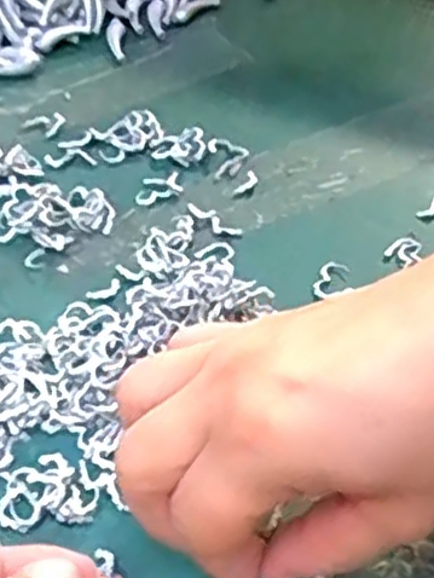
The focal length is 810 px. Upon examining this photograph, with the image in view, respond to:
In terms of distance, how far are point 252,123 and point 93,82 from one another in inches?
3.37

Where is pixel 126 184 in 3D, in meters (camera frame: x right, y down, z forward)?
(-0.040, -0.046, 0.367)

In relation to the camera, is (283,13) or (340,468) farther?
(283,13)

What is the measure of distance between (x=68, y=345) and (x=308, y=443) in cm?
14.2

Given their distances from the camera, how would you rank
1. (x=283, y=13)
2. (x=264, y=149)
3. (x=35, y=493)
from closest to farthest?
1. (x=35, y=493)
2. (x=264, y=149)
3. (x=283, y=13)

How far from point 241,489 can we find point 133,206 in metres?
0.19

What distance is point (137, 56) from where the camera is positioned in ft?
1.41

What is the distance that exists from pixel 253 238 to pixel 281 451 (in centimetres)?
16.2

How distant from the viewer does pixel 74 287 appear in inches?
13.03

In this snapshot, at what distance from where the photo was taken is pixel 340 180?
1.190 feet

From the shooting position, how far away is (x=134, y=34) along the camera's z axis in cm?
43.7

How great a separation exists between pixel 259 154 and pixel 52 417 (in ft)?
0.52

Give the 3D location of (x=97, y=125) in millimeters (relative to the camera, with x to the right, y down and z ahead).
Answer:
(-56, -76, 393)

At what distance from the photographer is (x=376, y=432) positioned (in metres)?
0.19

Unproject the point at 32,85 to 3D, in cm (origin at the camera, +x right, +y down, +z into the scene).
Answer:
(-9.0, -10.0, 41.7)

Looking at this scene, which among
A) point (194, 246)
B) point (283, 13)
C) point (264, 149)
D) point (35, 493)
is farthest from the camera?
point (283, 13)

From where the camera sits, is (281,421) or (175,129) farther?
(175,129)

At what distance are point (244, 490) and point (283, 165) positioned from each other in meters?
0.20

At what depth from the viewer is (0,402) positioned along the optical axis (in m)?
0.28

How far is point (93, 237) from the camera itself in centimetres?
34.7

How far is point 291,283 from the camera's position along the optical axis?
12.81 inches

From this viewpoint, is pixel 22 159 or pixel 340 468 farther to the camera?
pixel 22 159

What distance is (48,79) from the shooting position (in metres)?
0.42
